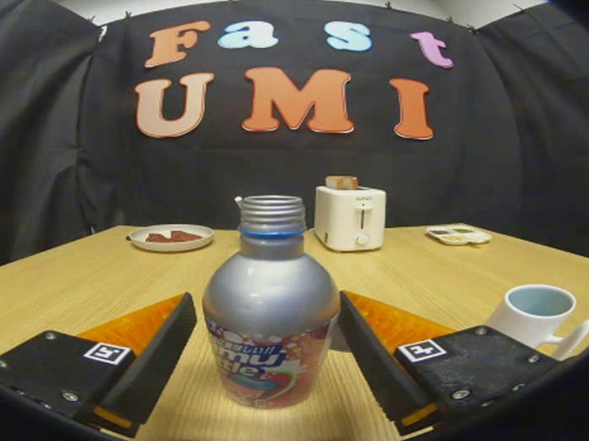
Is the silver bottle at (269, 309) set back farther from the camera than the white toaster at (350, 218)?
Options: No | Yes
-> No
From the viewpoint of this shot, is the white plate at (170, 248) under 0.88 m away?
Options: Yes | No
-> Yes
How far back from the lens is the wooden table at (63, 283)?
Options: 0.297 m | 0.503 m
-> 0.297 m
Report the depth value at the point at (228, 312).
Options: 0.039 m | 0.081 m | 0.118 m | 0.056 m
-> 0.118 m
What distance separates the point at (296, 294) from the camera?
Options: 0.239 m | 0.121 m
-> 0.121 m
